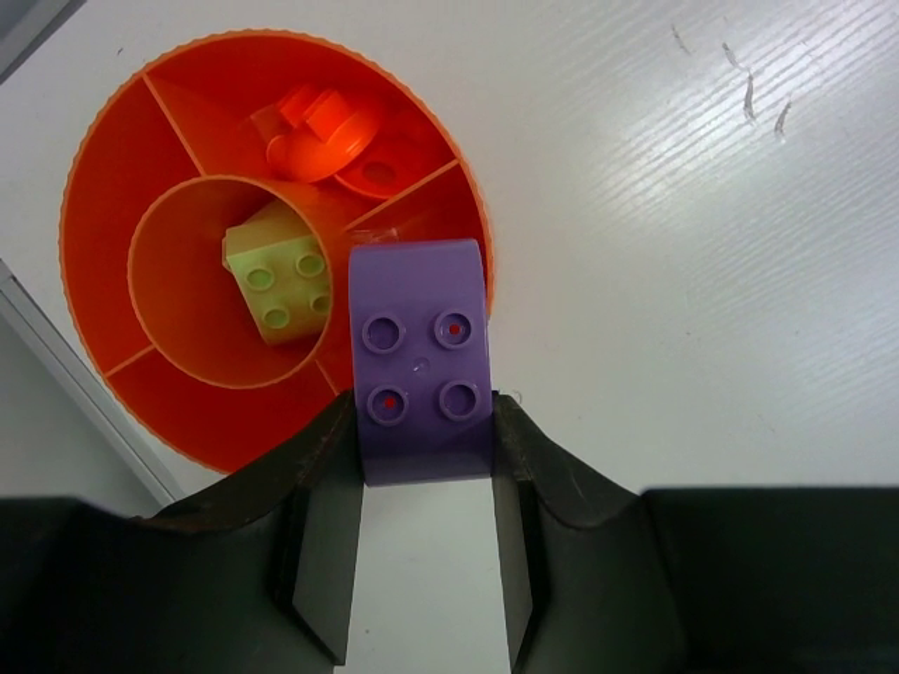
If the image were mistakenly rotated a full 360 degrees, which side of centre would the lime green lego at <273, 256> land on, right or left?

left

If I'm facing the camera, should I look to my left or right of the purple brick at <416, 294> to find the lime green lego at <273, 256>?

right

